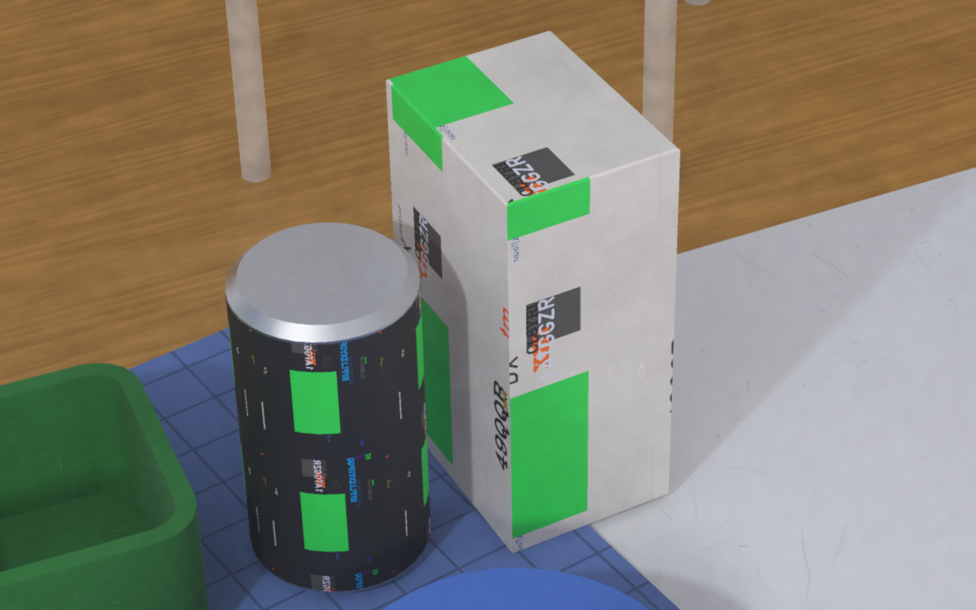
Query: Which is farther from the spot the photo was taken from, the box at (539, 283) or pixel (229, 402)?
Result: Pixel (229, 402)
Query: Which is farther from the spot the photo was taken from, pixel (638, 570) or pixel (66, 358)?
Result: Pixel (66, 358)
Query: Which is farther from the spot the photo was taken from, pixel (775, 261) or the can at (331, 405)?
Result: Pixel (775, 261)
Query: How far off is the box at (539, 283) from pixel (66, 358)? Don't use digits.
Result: One hundred thirty-eight centimetres
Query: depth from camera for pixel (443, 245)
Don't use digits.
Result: Eighty-nine centimetres
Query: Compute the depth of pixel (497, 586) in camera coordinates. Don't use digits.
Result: Eighty-four centimetres
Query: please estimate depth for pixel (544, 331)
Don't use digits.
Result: Eighty-six centimetres
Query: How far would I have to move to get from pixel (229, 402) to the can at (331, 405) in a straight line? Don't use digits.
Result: Fifteen centimetres
